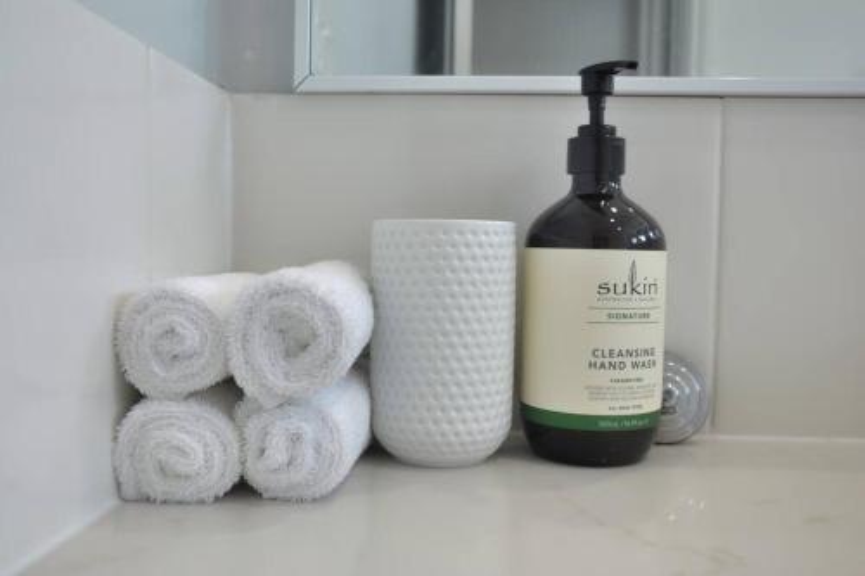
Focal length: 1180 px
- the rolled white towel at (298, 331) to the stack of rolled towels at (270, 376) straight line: 2.4 centimeters
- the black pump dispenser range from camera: 60.7 centimeters
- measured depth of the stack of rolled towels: 53.1 centimeters
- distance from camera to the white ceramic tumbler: 58.4 centimeters
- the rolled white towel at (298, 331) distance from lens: 53.4 centimeters
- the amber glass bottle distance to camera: 59.2 centimeters
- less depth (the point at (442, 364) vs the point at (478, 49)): the point at (442, 364)
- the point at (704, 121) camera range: 67.0 centimeters
